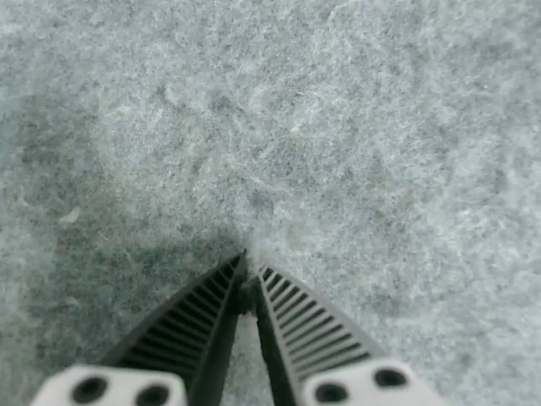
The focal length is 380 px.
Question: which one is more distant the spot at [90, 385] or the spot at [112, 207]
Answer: The spot at [112, 207].

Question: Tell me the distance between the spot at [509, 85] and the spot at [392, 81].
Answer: About 3.9 centimetres.

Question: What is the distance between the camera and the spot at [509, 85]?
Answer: About 13.2 centimetres.

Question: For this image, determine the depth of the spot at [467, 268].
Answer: About 12.8 centimetres.

